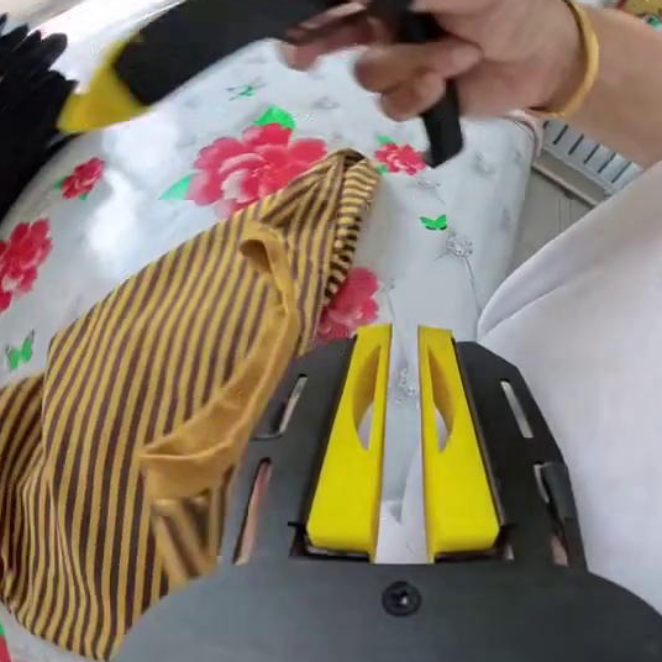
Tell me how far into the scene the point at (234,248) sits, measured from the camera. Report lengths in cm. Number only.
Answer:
35.4
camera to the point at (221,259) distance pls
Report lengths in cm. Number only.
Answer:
35.1
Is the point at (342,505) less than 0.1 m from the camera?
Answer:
Yes.
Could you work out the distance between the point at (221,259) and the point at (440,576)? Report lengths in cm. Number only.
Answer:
34.8
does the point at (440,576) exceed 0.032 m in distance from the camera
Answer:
Yes.
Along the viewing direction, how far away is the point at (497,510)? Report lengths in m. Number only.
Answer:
0.060
